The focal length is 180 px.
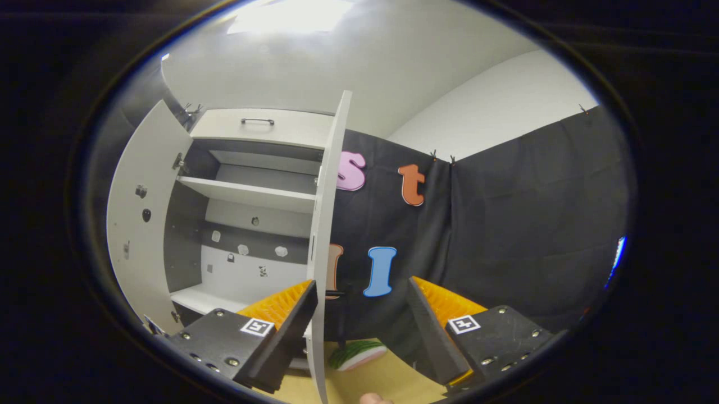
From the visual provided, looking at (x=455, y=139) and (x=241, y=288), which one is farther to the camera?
(x=455, y=139)

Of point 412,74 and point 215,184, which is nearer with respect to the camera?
point 215,184

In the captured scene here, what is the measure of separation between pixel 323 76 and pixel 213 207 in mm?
1581

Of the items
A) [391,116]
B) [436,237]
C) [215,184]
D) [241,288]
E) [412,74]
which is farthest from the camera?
[391,116]

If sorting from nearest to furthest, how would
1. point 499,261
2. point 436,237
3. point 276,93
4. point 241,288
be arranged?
point 241,288
point 499,261
point 436,237
point 276,93

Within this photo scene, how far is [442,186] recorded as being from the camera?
1069 mm

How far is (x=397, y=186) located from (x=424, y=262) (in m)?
0.501

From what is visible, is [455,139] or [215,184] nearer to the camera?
[215,184]

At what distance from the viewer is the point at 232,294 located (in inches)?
20.43

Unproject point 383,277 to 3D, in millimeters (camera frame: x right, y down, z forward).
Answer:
(117, 410, 838)

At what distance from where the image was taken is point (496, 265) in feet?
2.080

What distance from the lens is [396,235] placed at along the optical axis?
0.904m

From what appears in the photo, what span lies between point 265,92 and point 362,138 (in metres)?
1.439

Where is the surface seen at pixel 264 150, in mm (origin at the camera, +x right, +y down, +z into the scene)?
(-299, -195, 481)

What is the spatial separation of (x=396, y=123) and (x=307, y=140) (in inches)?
74.34

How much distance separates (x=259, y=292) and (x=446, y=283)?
95.6 cm

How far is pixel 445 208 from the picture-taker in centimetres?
100.9

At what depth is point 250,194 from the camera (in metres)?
0.433

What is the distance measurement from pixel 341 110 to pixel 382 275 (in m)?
0.835

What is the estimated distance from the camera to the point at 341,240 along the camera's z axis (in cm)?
81.8

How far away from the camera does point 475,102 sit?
3.291 ft

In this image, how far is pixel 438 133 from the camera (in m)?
1.379

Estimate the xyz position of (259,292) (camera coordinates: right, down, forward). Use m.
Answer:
(-0.410, 0.400, 0.569)
